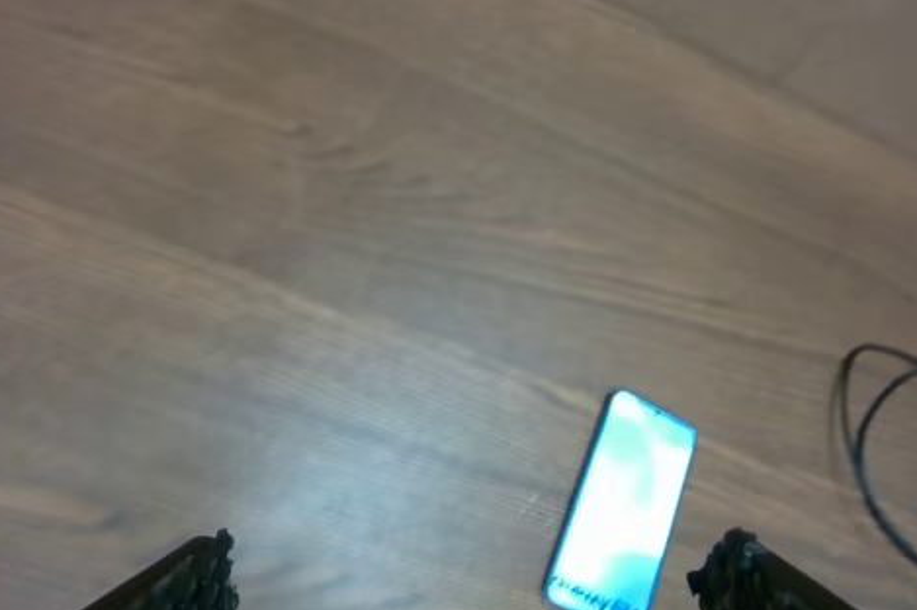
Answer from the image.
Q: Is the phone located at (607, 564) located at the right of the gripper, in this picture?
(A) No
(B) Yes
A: B
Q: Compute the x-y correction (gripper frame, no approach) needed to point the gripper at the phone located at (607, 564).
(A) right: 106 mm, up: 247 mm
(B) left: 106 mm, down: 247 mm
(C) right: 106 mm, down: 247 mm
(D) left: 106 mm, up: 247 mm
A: C
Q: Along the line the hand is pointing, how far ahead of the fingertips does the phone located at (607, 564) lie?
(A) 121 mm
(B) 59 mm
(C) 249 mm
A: C
